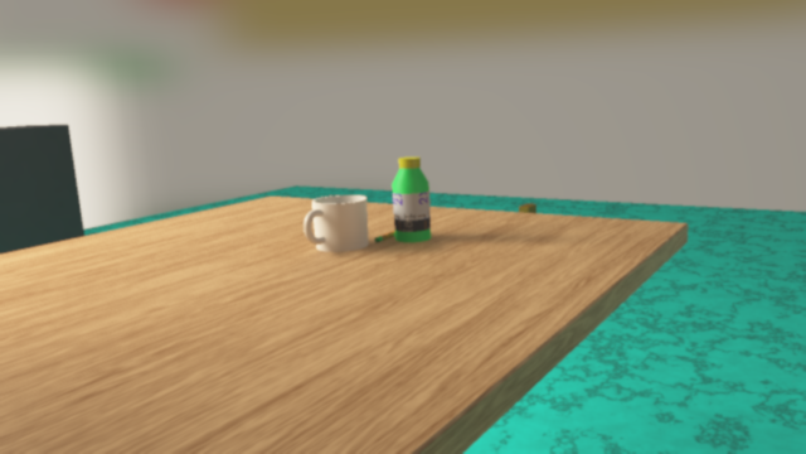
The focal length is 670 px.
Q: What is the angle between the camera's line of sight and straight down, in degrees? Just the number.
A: 79
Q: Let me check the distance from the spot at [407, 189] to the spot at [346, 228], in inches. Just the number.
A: 3.9
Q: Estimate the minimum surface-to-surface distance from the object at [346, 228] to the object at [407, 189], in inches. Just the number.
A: 1.5
